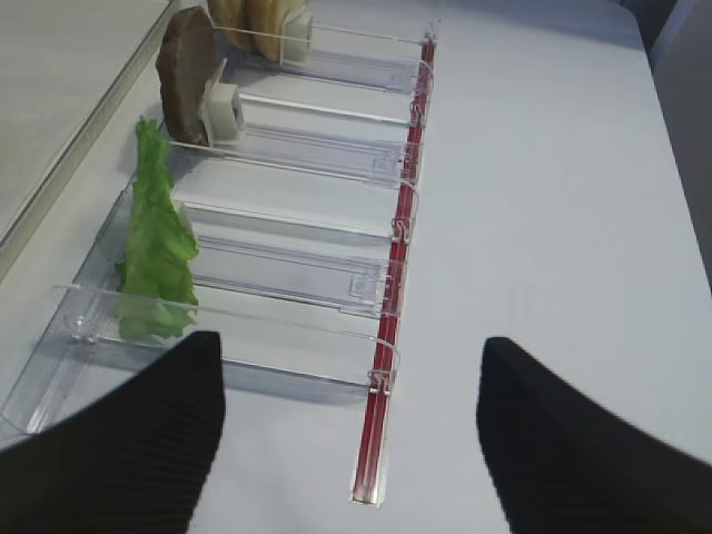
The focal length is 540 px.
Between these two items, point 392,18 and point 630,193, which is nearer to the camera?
point 630,193

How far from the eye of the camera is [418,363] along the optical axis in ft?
1.005

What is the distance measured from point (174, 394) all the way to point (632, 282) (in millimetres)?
330

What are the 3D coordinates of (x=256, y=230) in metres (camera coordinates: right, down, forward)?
(-0.067, -0.013, 0.356)

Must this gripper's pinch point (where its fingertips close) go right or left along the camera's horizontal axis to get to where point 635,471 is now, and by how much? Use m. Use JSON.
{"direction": "right", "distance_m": 0.035}

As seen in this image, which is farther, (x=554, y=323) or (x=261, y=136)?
(x=261, y=136)

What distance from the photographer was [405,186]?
38.7cm

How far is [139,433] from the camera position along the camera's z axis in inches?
3.05

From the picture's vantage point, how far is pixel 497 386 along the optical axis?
0.108 metres

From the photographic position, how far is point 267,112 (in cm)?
42.6

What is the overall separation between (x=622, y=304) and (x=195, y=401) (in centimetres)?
30.6

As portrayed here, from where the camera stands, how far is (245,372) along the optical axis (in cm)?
29.7

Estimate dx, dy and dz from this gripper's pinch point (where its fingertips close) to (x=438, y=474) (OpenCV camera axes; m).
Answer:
(0.040, 0.086, 0.148)

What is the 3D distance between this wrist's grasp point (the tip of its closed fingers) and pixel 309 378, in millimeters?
182

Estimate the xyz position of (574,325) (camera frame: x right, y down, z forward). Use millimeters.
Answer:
(129, 45, 327)

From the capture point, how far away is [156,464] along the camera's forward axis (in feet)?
0.275

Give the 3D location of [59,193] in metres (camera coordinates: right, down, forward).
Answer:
(-0.200, -0.038, 0.366)

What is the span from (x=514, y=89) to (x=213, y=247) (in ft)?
0.935

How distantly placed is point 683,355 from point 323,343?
8.29 inches

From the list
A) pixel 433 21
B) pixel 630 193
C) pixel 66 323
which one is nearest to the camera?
pixel 66 323

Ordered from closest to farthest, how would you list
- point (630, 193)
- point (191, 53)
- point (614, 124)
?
point (191, 53), point (630, 193), point (614, 124)

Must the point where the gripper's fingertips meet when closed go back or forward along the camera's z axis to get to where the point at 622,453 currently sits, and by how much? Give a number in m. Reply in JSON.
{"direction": "back", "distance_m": 0.049}

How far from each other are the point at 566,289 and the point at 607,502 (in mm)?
294

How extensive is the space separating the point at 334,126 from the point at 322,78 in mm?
61

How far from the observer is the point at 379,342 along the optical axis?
0.306 metres

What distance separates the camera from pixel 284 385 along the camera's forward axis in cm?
29.3

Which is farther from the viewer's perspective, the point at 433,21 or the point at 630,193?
the point at 433,21
